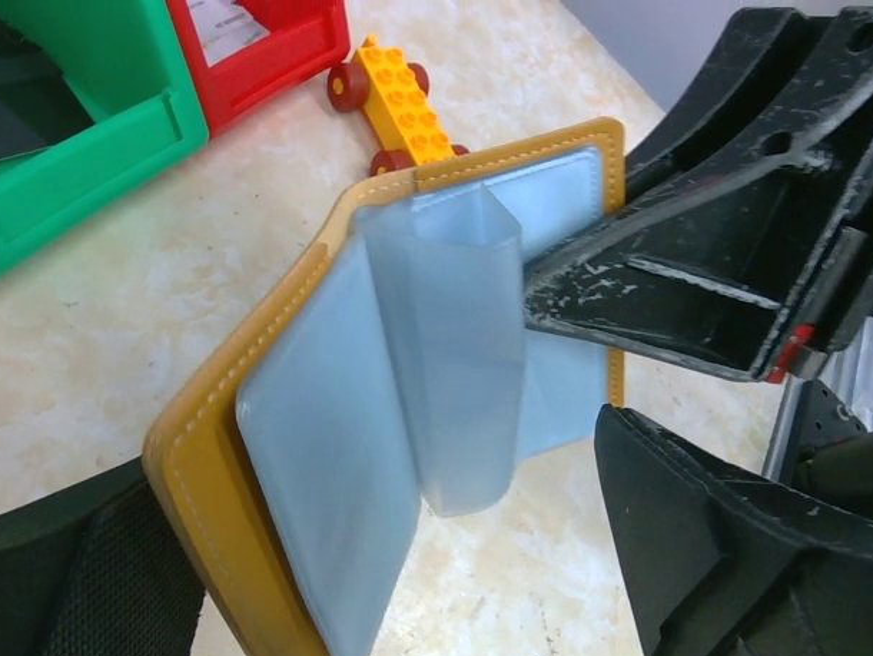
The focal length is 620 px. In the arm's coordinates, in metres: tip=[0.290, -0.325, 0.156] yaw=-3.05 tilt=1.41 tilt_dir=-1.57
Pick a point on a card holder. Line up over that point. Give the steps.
Card holder: pixel (379, 387)
Where the gripper would land: (413, 432)
Error right in the picture ≈ -0.014 m
Error up in the picture ≈ 0.005 m
Picture right, in the arm's axes = (cos(yaw), sin(yaw)) = (cos(-3.05), sin(-3.05)) = (-0.996, -0.091)
Picture up, in the arm's axes = (-sin(yaw), cos(yaw)) = (0.091, -0.996)
Move = error right * picture right + error up * picture up = -0.014 * (-0.996, -0.091) + 0.005 * (0.091, -0.996) = (0.014, -0.004) m
Target = tip + move = (0.290, -0.325) + (0.014, -0.004) = (0.304, -0.329) m
Distance to move = sqrt(0.014^2 + (-0.004)^2) = 0.015 m
Lined up before the move (within 0.02 m)? 0.015 < 0.02, so yes
